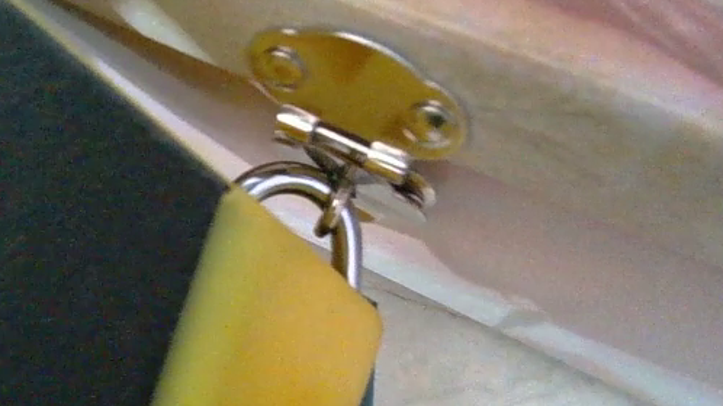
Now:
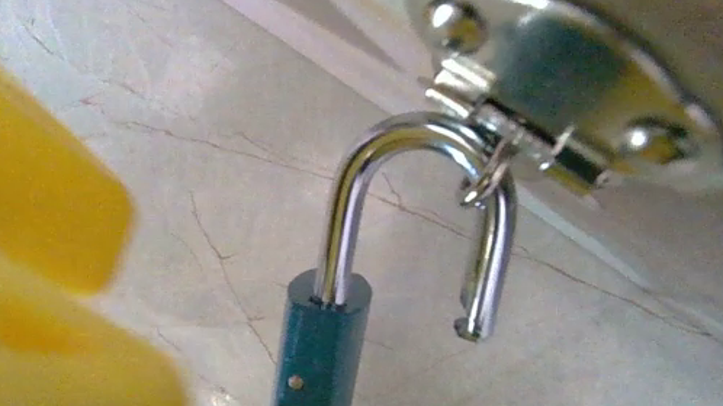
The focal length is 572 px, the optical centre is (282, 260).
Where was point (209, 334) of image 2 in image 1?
hidden
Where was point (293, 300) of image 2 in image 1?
moved
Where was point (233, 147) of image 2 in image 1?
hidden
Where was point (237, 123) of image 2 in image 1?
hidden
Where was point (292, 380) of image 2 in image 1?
moved
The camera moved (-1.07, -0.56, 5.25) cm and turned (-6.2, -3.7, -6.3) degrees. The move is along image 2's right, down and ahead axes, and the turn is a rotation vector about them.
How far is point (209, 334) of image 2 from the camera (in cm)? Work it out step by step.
Same point in image 1: hidden, so can't triangulate
Estimated depth: about 12.5 cm
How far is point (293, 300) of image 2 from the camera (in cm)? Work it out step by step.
Same point in image 1: it moved, so can't triangulate
Estimated depth: about 6.9 cm
